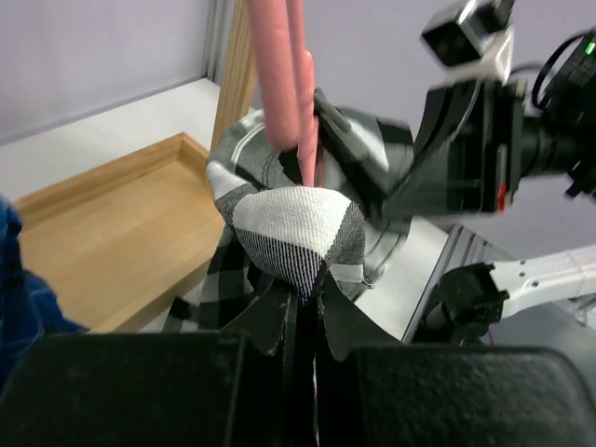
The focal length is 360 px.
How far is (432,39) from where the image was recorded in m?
0.288

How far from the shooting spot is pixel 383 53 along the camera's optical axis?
715 millimetres

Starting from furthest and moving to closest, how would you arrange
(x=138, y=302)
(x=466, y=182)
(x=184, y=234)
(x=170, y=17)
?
(x=170, y=17), (x=184, y=234), (x=138, y=302), (x=466, y=182)

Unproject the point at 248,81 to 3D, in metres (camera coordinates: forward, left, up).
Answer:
(0.491, 0.074, 0.193)

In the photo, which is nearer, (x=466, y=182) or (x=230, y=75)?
(x=466, y=182)

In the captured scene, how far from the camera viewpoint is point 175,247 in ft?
1.832

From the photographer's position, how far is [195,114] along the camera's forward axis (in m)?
0.813

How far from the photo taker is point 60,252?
19.50 inches

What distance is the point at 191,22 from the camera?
0.826 m

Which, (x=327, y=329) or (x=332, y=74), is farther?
(x=332, y=74)

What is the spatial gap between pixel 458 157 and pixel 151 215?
47.8cm

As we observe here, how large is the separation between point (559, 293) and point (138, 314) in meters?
0.542

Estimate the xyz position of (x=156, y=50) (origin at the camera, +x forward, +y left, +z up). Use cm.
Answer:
(79.1, 32.0, 38.0)

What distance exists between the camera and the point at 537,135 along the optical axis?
27.7 cm

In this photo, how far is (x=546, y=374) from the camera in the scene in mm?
31

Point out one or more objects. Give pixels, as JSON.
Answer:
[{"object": "pink wire", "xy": [284, 74]}]

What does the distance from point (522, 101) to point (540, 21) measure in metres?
0.442

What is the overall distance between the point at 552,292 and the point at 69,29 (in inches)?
33.44
